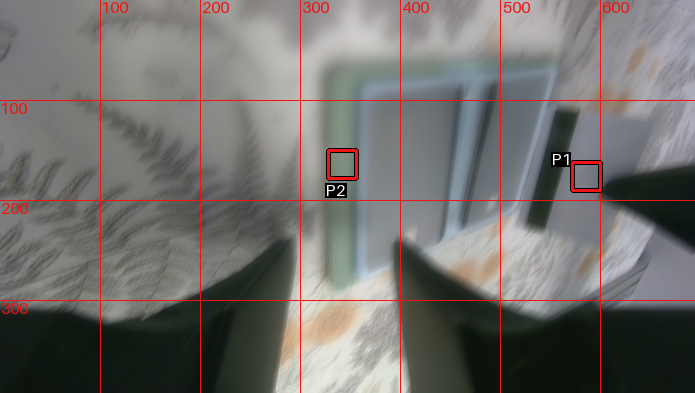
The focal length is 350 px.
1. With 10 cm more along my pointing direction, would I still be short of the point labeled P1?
No.
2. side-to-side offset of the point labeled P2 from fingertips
0.1 cm to the left.
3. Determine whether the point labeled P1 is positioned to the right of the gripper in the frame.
Yes.
